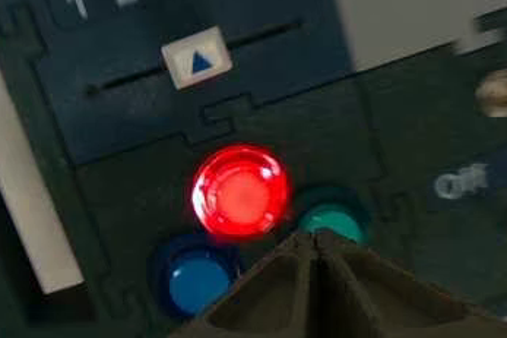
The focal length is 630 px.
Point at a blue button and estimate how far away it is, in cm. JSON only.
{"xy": [199, 280], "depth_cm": 20.9}
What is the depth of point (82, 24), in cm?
19.6
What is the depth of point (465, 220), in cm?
23.1
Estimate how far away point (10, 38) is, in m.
0.194
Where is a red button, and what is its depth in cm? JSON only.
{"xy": [241, 190], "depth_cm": 20.7}
